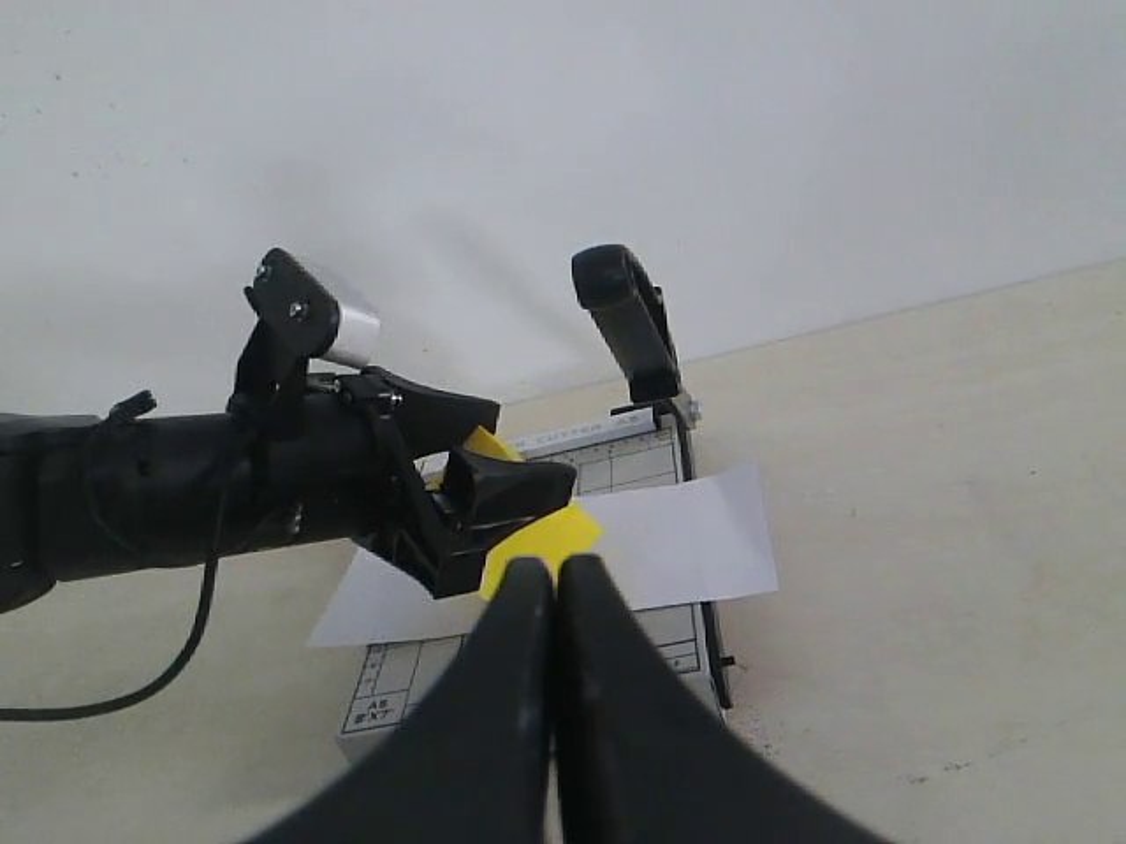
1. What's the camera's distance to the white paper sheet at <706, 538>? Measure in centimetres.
44.5 centimetres
